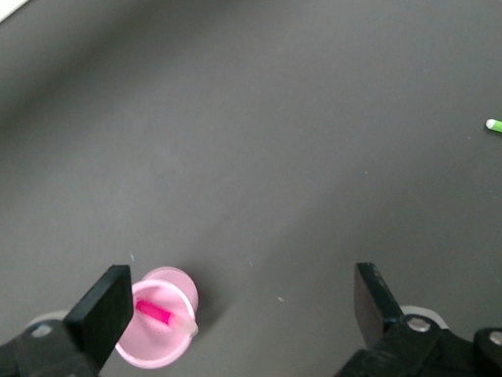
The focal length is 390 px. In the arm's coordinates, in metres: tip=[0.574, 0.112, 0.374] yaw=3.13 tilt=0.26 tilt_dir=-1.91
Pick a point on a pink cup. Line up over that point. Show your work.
Pink cup: pixel (150, 344)
Where the gripper would land: (239, 231)
Offset right in the picture ~ -0.107 m
Offset up in the picture ~ -0.123 m
Picture right, in the arm's axes = (cos(yaw), sin(yaw)) = (cos(3.13), sin(3.13)) = (-1.000, 0.012)
Picture up, in the arm's axes = (-sin(yaw), cos(yaw)) = (-0.012, -1.000)
Move = offset right * picture right + offset up * picture up = -0.107 * (-1.000, 0.012) + (-0.123) * (-0.012, -1.000) = (0.108, 0.122) m
Target = tip + move = (0.574, 0.112) + (0.108, 0.122) = (0.682, 0.234) m
Length of the move = sqrt(0.108**2 + 0.122**2) = 0.163 m
Lined up before moving (within 0.02 m)? 0.163 >= 0.02, so no
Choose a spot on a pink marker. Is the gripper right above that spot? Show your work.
Pink marker: pixel (180, 324)
Where the gripper would land: (239, 231)
Offset right in the picture ~ -0.070 m
Offset up in the picture ~ -0.100 m
Picture right, in the arm's axes = (cos(yaw), sin(yaw)) = (cos(3.13), sin(3.13)) = (-1.000, 0.012)
Picture up, in the arm's axes = (-sin(yaw), cos(yaw)) = (-0.012, -1.000)
Move = offset right * picture right + offset up * picture up = -0.070 * (-1.000, 0.012) + (-0.100) * (-0.012, -1.000) = (0.071, 0.099) m
Target = tip + move = (0.574, 0.112) + (0.071, 0.099) = (0.645, 0.211) m
Length of the move = sqrt(0.071**2 + 0.099**2) = 0.122 m
Lined up (within 0.02 m)? 0.122 >= 0.02, so no
